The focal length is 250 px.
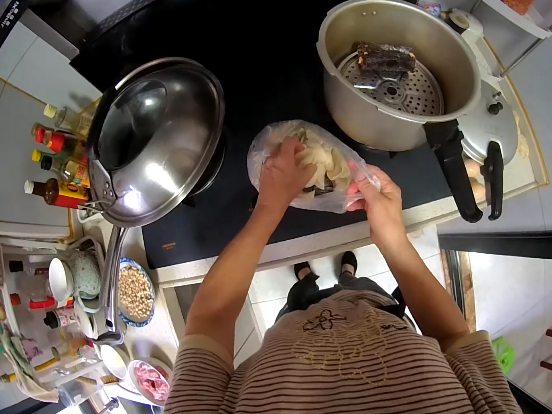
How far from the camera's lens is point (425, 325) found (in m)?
0.284

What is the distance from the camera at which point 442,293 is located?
0.267 m

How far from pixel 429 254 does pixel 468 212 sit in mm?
1091

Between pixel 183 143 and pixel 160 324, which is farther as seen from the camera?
pixel 160 324

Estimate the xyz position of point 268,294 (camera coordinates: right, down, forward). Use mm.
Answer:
(-48, 462, 1258)

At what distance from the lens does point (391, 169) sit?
473mm

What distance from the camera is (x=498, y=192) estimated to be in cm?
39.1

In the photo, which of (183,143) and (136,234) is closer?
(183,143)

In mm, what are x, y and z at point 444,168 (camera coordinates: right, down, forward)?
(221, -52, 269)

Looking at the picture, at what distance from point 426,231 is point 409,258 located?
1.063 metres

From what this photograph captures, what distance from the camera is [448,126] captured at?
0.845 ft

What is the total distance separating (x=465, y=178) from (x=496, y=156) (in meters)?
0.307

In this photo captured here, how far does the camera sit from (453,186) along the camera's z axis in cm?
26.1

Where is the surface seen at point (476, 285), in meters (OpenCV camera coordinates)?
(1.119, 0.460, 1.008)

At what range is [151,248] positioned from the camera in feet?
1.764

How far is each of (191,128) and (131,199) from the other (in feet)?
0.544

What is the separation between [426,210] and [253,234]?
0.367 meters

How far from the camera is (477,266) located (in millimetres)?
1014

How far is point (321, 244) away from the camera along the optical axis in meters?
0.490

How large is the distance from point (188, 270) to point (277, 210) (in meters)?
0.297
